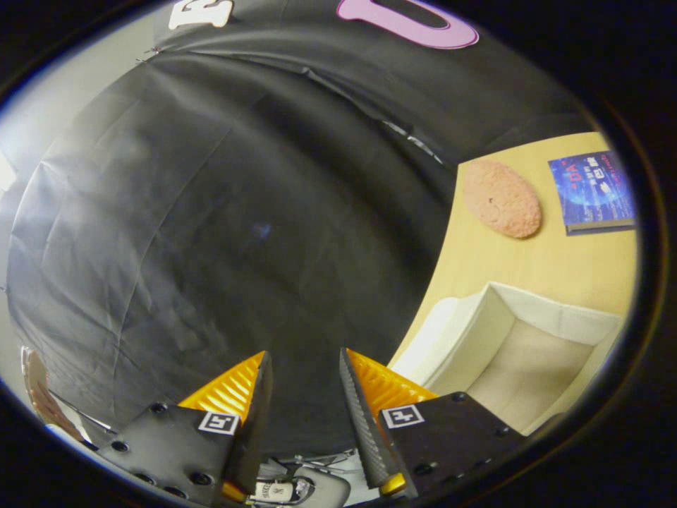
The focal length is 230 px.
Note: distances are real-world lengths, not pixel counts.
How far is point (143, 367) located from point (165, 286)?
292 millimetres

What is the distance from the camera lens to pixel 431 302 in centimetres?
51.6

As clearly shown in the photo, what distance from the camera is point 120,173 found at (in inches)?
14.88

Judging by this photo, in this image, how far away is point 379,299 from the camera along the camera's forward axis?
0.618 meters

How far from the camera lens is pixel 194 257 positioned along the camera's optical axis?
46.4 centimetres

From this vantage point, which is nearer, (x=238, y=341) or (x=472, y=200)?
(x=472, y=200)

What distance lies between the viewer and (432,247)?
67.2 cm

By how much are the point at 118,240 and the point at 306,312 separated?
21.54 inches

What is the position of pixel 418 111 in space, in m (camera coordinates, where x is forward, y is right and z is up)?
(0.533, 0.258, 0.485)

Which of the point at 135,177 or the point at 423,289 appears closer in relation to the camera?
the point at 135,177

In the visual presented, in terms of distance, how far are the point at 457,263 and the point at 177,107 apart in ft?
3.023

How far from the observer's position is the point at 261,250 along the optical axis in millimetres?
523

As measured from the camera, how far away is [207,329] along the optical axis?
1.517 feet

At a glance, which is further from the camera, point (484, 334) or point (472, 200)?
point (472, 200)

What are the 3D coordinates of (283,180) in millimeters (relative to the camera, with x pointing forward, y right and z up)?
(544, -132, 213)

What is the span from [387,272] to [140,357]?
0.739 metres

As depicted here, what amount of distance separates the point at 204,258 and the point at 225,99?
548 mm

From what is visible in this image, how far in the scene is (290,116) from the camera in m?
0.544

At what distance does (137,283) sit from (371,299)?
619 millimetres

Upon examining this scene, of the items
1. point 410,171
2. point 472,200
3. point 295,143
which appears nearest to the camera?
point 472,200

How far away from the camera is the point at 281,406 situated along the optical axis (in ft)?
1.687

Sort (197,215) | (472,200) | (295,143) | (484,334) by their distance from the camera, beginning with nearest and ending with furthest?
1. (484,334)
2. (472,200)
3. (197,215)
4. (295,143)

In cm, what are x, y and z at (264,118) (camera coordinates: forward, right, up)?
(52.3, -18.9, 44.5)
